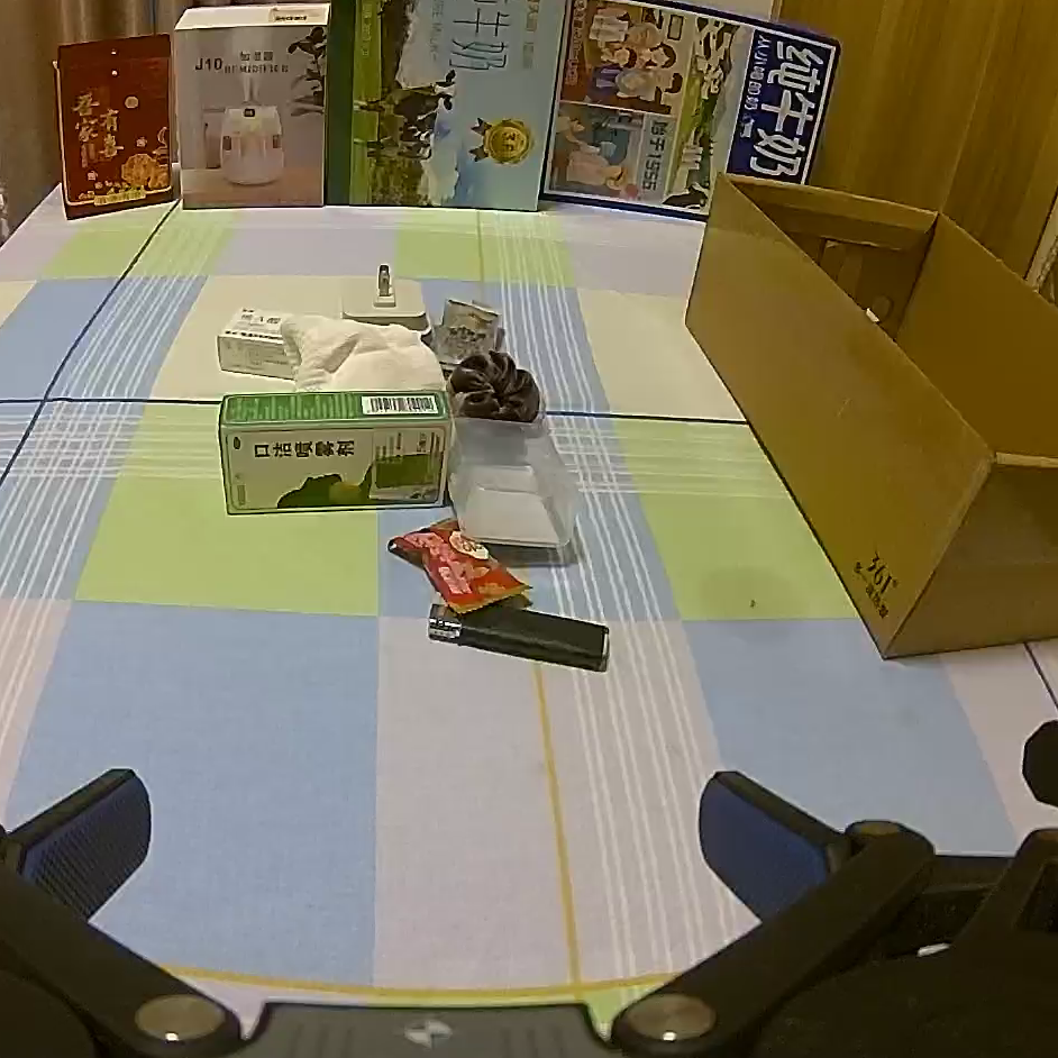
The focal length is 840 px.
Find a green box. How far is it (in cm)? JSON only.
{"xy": [337, 453], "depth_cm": 41.0}
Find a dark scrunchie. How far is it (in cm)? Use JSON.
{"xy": [494, 385], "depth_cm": 47.3}
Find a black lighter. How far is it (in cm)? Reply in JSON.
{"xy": [517, 638], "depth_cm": 36.9}
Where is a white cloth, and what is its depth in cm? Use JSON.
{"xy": [359, 354], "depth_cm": 45.3}
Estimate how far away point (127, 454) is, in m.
0.46
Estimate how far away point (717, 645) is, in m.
0.38
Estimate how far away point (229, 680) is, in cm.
35.2
